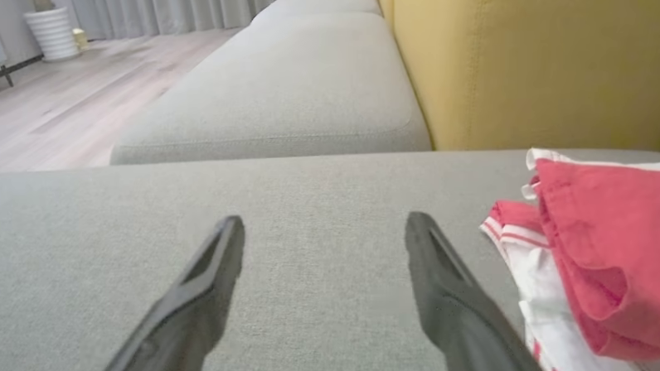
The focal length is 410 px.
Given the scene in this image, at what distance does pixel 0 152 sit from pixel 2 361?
176.9 cm

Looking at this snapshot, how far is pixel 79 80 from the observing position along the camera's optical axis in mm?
2530

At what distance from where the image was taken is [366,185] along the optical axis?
16.32 inches

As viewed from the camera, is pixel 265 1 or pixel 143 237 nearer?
pixel 143 237

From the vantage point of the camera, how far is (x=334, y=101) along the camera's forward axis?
2.343 feet

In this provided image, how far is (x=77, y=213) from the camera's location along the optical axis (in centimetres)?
41.4

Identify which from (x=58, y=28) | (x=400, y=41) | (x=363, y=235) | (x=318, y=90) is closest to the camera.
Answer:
(x=363, y=235)

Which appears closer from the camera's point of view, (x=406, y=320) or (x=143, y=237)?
(x=406, y=320)

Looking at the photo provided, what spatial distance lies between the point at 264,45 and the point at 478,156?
0.773m

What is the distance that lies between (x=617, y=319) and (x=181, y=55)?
311.5 centimetres

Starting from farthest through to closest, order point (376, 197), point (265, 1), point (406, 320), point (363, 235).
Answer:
1. point (265, 1)
2. point (376, 197)
3. point (363, 235)
4. point (406, 320)

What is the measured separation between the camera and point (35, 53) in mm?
3126

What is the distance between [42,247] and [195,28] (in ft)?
12.581

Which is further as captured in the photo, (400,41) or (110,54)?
(110,54)

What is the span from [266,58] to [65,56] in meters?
3.018

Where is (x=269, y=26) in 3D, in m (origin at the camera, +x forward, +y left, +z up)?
(1.363, 0.203, 0.528)

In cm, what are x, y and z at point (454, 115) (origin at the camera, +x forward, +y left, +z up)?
(61.9, -18.6, 10.5)

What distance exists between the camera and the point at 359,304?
276mm

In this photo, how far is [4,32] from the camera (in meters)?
2.849

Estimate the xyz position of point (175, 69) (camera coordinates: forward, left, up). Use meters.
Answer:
(2.546, 0.969, 0.725)

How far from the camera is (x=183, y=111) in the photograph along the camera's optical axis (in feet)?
2.419

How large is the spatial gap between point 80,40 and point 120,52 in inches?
17.74

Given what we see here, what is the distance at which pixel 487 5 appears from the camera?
0.513 m
